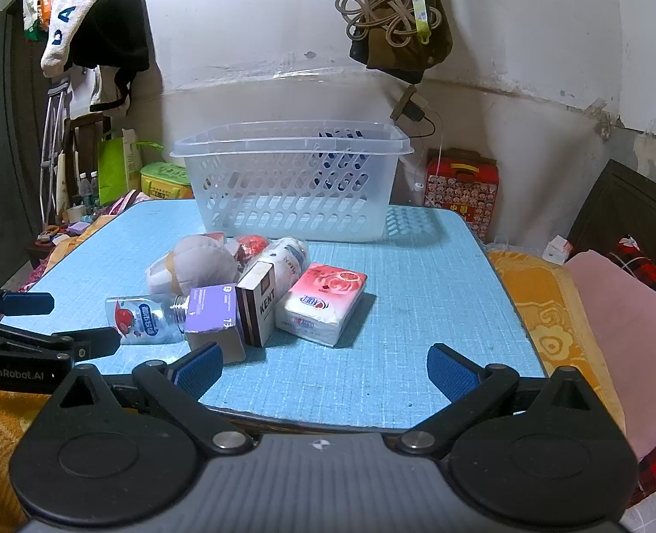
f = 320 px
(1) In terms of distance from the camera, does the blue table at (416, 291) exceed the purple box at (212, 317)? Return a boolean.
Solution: True
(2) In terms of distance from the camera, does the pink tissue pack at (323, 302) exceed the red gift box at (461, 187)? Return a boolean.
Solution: False
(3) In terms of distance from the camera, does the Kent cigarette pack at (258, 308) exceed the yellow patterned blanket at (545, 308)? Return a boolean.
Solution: False
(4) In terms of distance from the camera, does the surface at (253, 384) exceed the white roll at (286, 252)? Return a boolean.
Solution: False
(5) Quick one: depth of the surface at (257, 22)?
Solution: 88.2 centimetres
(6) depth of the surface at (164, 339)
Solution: 23.7 centimetres
